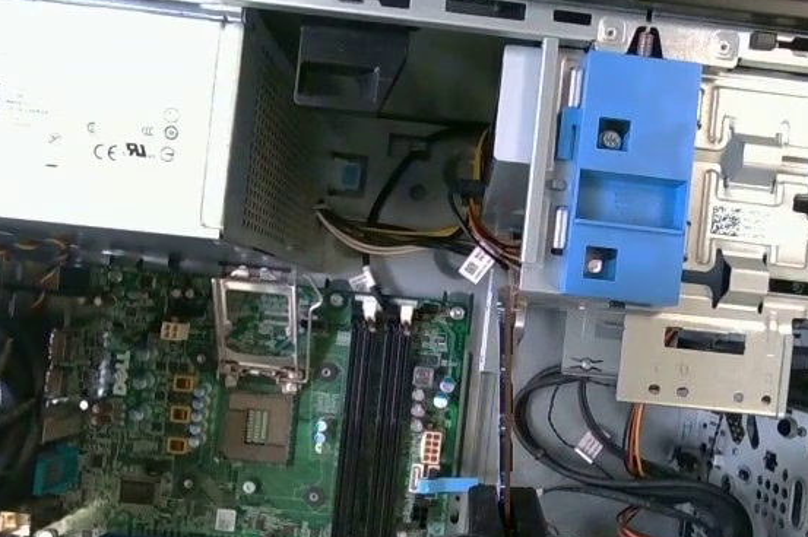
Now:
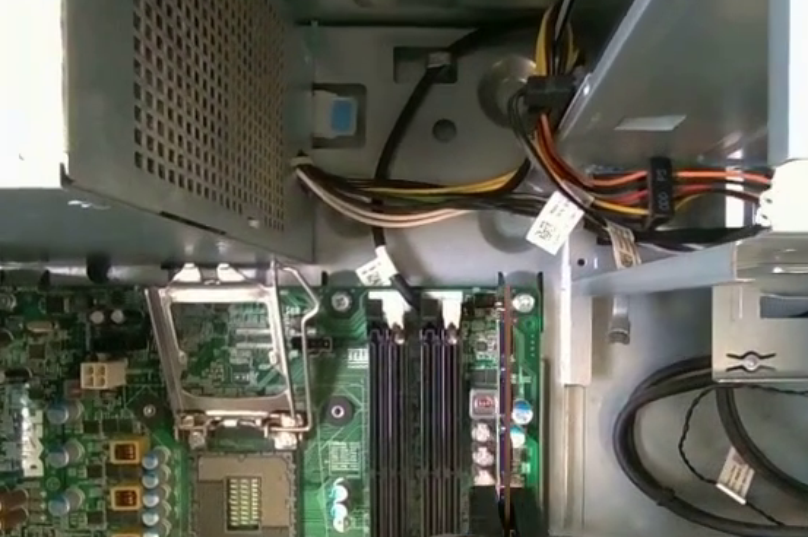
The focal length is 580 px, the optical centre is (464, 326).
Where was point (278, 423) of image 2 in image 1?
[286, 376]
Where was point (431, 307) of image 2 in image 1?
[394, 309]
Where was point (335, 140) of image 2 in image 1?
[344, 191]
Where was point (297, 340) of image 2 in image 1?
[304, 322]
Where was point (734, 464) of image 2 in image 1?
[590, 437]
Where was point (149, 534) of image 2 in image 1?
[193, 440]
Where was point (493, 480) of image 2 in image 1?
[423, 428]
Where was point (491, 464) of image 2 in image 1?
[423, 417]
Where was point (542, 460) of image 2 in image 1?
[461, 420]
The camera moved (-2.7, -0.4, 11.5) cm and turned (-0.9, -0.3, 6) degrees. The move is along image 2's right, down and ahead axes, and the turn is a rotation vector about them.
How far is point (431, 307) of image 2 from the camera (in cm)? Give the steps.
Match in image 1: (394, 309)
Lens distortion: small
Without the rotation = (394, 309) rotated by (0.9, 0.3, -6) degrees = (395, 307)
Disparity in x = 395 - 431 = -36 px
Pixels from centre = 395 - 464 = -69 px
Depth = (focal length * move right - pixels from centre * move ahead) / disparity = (580 * (-2.7) - (-69) * 11.5) / (-36) = (-1566 - (-793.5)) / (-36) = -772.5 / (-36) = 21.5 cm
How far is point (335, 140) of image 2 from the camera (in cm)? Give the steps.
Match in image 1: (344, 191)
Lens distortion: small
Without the rotation = (344, 191) rotated by (0.9, 0.3, -6) degrees = (333, 195)
Disparity in y = 195 - 140 = 55 px
Pixels from centre = 195 - 326 = -131 px
Depth = (focal length * move down - pixels from centre * move ahead) / disparity = (580 * (-0.4) - (-131) * 11.5) / 55 = (-232 - (-1506.5)) / 55 = 1274.5 / 55 = 23.2 cm
